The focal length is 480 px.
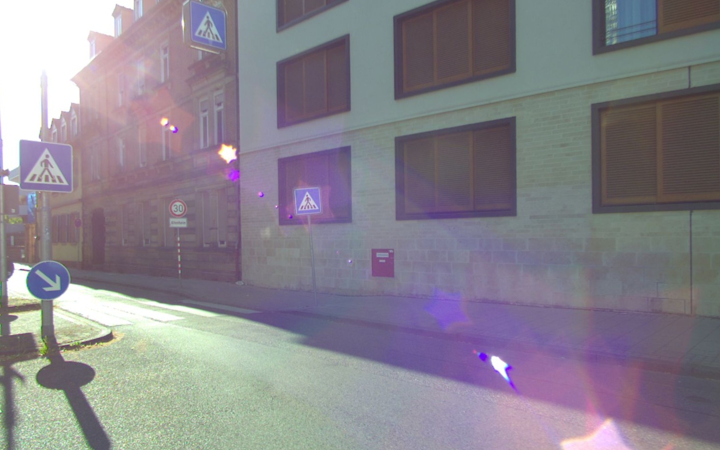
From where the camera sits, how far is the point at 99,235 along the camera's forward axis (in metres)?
28.6

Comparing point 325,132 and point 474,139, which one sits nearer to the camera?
point 474,139

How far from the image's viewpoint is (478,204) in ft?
37.1

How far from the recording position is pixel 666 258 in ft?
29.7

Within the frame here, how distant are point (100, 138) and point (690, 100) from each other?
26.8m

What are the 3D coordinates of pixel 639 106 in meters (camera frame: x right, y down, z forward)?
(5.20, -2.15, 9.53)

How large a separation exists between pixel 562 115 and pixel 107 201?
78.0ft

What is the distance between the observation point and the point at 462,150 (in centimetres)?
1149

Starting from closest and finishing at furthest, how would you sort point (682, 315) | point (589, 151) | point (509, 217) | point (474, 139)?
point (682, 315) < point (589, 151) < point (509, 217) < point (474, 139)

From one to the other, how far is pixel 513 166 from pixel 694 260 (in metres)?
3.64

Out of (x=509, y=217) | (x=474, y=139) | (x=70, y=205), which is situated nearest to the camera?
(x=509, y=217)

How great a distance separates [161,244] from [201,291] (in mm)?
7846

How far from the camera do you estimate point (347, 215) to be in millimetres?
13743

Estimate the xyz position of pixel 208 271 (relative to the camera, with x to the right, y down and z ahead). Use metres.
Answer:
(-5.85, 1.73, 17.96)

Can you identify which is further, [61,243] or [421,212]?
[61,243]

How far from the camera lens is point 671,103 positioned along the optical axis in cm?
922

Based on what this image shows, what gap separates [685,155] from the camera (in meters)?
9.06

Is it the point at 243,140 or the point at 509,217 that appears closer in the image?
the point at 509,217

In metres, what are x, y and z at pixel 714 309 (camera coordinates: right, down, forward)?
(5.96, 1.39, 8.65)

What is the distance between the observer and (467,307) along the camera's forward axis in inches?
388

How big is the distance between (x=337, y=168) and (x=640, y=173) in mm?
7362

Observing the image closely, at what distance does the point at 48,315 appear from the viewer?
9.27 m

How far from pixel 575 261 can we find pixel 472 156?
10.3 ft
